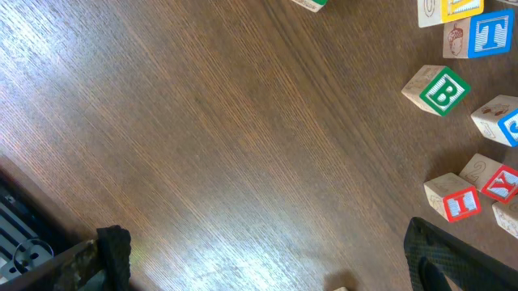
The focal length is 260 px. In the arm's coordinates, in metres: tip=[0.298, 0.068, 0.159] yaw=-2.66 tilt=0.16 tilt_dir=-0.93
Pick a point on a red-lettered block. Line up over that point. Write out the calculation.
Red-lettered block: at (500, 188)
Where the gripper would land: (263, 129)
Error right in the picture ≈ 0.218 m
Error up in the picture ≈ -0.044 m
Picture right, in the arm's axes = (cos(yaw), sin(yaw)) = (cos(-2.66), sin(-2.66)) = (-0.886, -0.463)
Picture up, in the arm's axes = (-sin(yaw), cos(yaw)) = (0.463, -0.886)
Move = error right × picture right + error up × picture up = 0.218 × (-0.886, -0.463) + (-0.044) × (0.463, -0.886) = (-0.214, -0.062) m
Goal = tip + move = (0.298, 0.068) + (-0.214, -0.062) = (0.084, 0.006) m
Length of the move = √((-0.214)² + (-0.062)²) = 0.223 m
Lined up before moving (within 0.02 m)? 0.223 ≥ 0.02, so no
